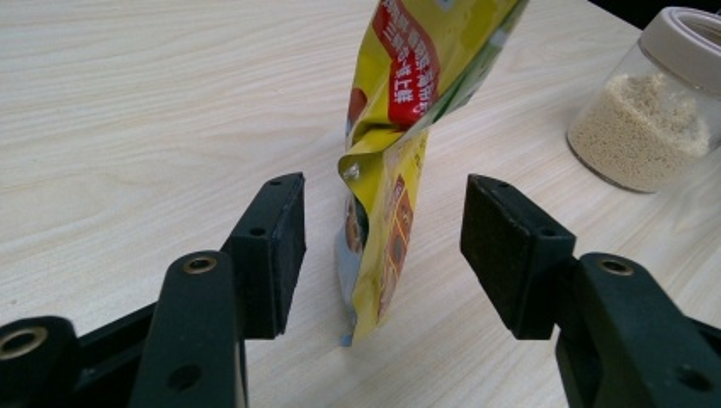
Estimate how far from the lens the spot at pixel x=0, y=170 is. 17.0 cm.
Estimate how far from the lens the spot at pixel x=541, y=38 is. 40.2 cm.
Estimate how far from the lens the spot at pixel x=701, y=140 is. 22.1 cm.
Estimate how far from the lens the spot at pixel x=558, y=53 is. 38.5 cm.
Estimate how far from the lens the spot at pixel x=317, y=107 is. 24.5 cm.
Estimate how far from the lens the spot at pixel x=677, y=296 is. 20.5 cm.
